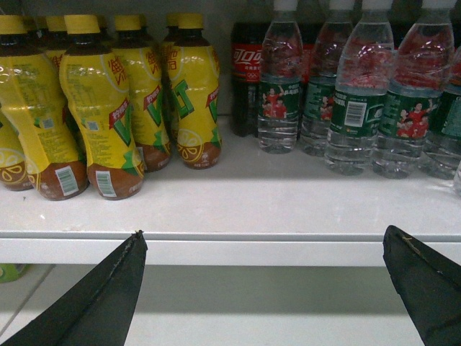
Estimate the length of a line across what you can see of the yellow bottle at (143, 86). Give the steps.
Actual span: about 19.8 cm
Edges: (126, 15), (163, 167)
Span in pixels = sqrt((163 - 126)^2 + (167 - 15)^2) = 156 px
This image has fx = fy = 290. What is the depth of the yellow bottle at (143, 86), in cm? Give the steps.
Distance from the camera = focal length * actual span / span in pixels = 290 * 19.8 / 156 = 36.8 cm
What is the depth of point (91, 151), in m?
0.327
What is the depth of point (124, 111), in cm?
32.1
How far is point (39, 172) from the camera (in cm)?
33.6
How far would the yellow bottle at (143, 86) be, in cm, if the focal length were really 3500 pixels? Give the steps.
Distance from the camera = focal length * actual span / span in pixels = 3500 * 19.8 / 156 = 444.2 cm
